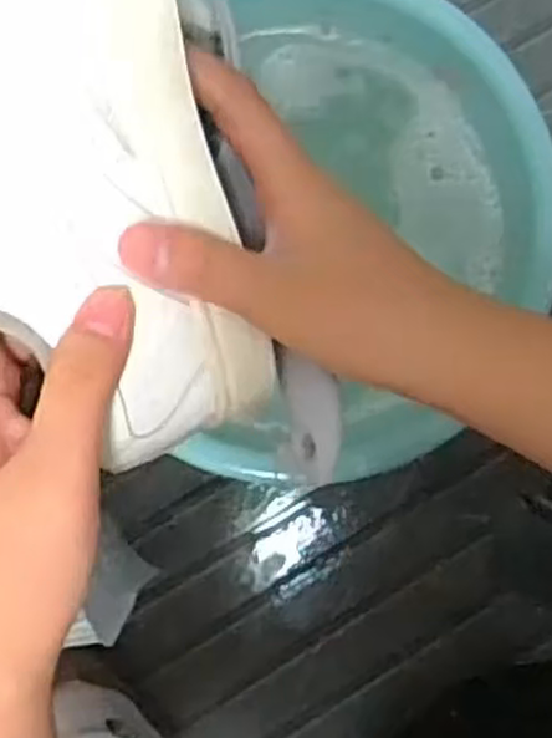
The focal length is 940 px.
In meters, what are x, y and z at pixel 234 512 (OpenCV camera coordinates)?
(-0.033, 0.113, 0.800)

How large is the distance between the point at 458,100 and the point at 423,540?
0.350m

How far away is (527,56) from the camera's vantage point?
78.3 cm

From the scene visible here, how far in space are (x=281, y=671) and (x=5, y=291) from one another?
1.954 ft

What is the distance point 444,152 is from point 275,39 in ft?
0.537

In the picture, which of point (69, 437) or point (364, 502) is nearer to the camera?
point (69, 437)

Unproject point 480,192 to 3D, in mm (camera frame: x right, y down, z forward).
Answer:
(160, -139, 720)

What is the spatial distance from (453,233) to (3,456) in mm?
515

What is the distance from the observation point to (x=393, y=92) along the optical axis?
722 millimetres

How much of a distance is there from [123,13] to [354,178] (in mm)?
460

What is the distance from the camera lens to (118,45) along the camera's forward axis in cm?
27.7

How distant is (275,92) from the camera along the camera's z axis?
73.0cm

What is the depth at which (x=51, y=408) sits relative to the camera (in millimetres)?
277

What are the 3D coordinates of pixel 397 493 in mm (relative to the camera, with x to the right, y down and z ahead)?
(98, 96, 773)

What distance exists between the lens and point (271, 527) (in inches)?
31.49

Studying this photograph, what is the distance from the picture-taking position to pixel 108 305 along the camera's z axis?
0.287 metres

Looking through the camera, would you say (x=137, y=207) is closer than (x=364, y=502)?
Yes

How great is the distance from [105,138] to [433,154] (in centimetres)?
48.9

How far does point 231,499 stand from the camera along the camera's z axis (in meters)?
0.799

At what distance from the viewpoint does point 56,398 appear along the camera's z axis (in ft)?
0.911
